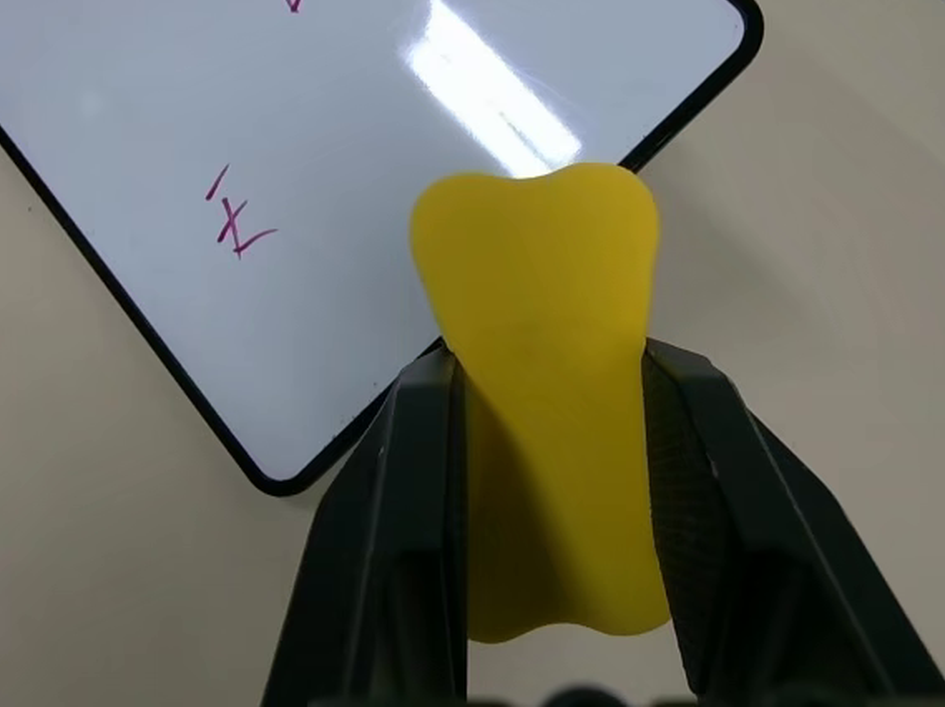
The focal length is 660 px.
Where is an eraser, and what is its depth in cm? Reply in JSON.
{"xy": [543, 410], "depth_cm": 9.1}
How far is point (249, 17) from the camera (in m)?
0.21
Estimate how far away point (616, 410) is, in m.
0.09
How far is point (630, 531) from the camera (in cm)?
8.9
